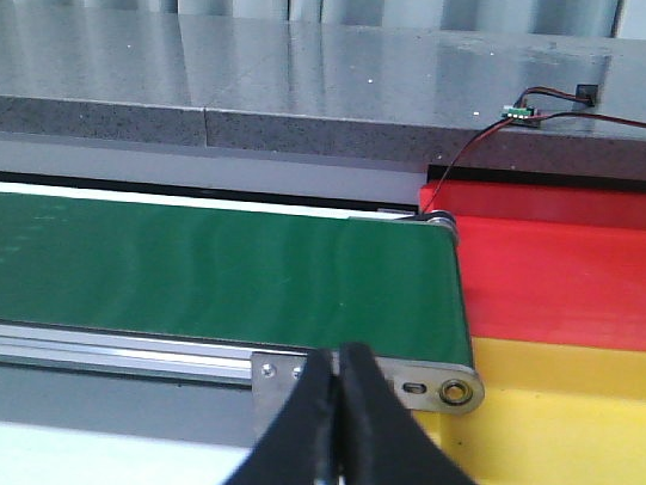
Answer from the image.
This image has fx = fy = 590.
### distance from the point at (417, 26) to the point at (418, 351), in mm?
roughly 910 mm

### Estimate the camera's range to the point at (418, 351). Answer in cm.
roughly 29.4 cm

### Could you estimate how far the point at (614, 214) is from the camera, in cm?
roughly 56.0 cm

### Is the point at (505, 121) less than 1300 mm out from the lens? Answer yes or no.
yes

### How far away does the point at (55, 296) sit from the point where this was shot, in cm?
roughly 32.8 cm

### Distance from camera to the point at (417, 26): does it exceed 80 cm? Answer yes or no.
yes

